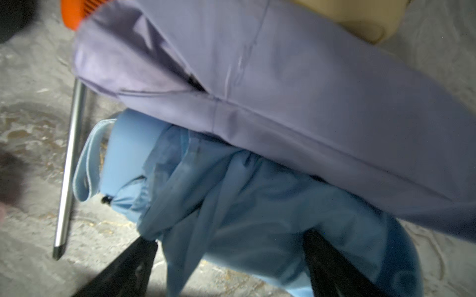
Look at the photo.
<question>Which way, and how far, should the hand shift sideways to be centered on the screwdriver located at (72, 154) in centimetres? Roughly is fine.</question>
<answer>Left 10 centimetres</answer>
<question>What depth would a depth sensor at the camera report for the screwdriver located at (72, 154) in centimetres? Roughly is fine.</question>
<answer>11 centimetres</answer>
